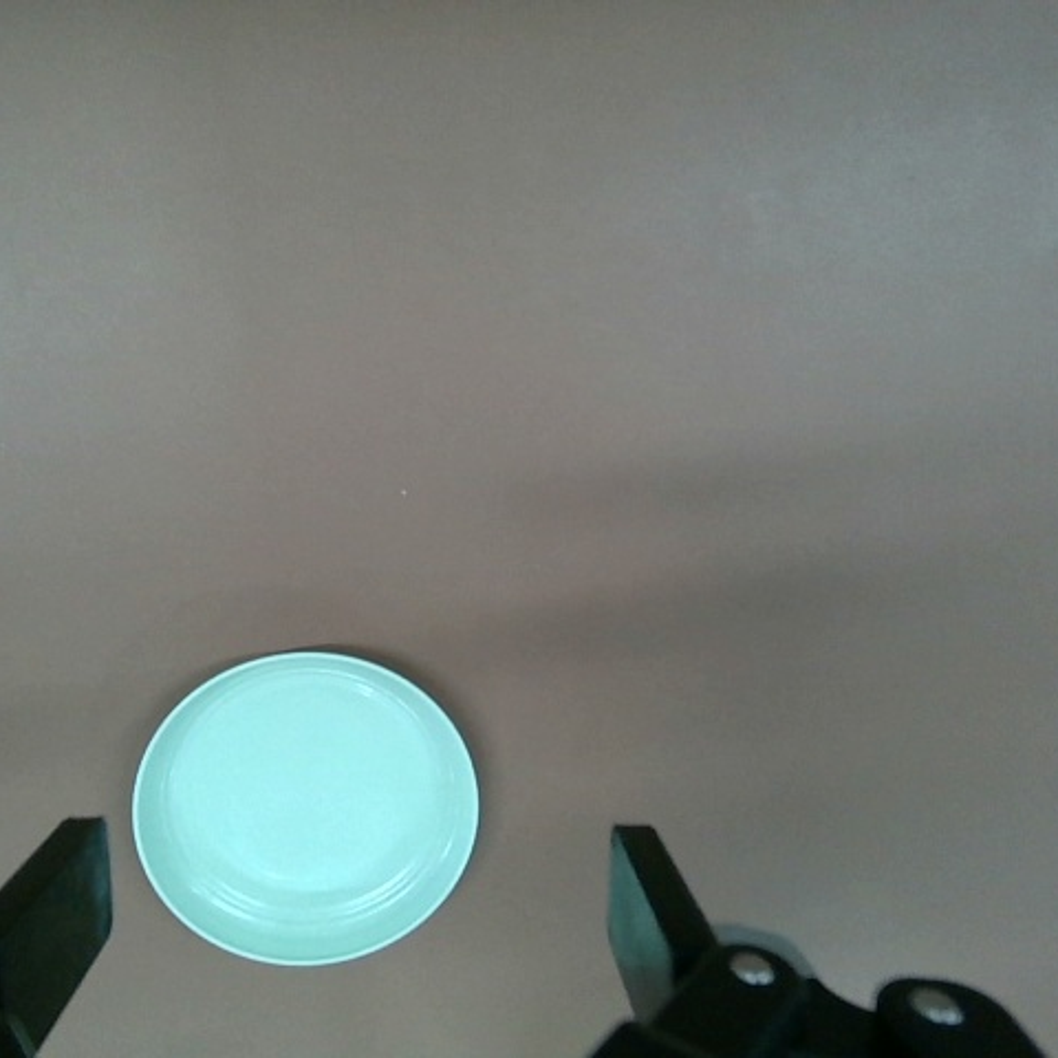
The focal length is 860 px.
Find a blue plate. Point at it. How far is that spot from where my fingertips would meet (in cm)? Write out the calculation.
Where the fingertips would meet: pixel (367, 842), depth ≈ 16.4 cm
Blue plate: pixel (309, 783), depth ≈ 50.9 cm
Ahead = object depth − fingertip depth = 50.9 − 16.4 = 34.5 cm
Right of the fingertips ≈ -5.7 cm
Down from the fingertips ≈ 9.0 cm
Straight-line distance = √(ahead² + right² + down²) = √(34.5² + (-5.7)² + 9.0²) = 36.1 cm
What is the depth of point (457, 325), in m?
0.466
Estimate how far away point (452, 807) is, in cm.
50.9
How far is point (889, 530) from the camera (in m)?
0.507
